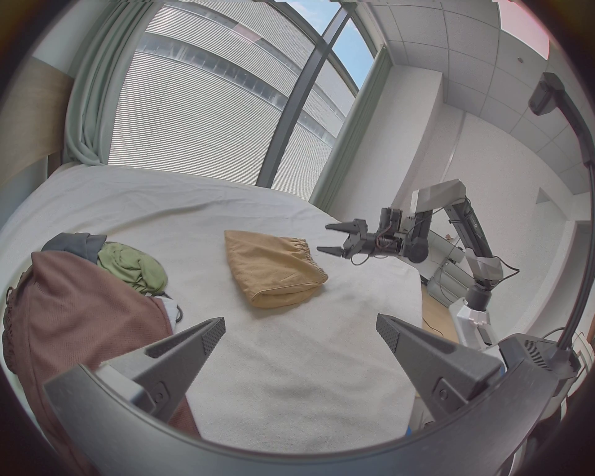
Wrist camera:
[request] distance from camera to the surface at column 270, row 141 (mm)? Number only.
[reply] 1399
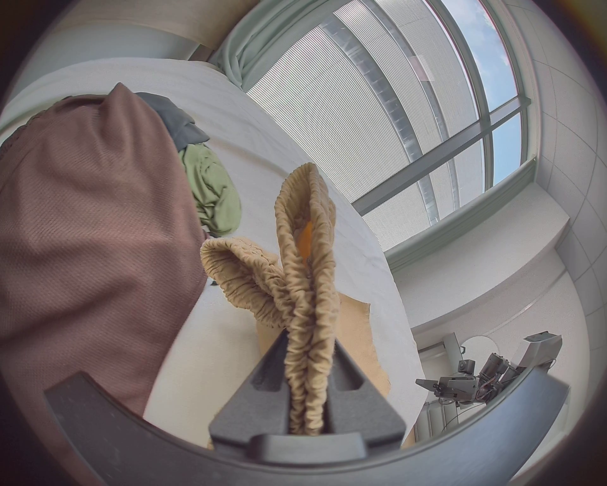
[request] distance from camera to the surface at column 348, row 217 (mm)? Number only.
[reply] 908
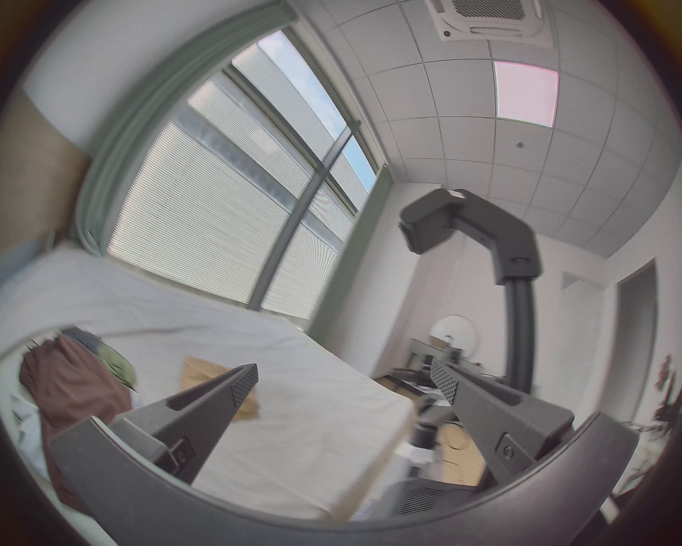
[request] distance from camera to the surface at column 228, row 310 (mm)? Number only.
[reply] 1238
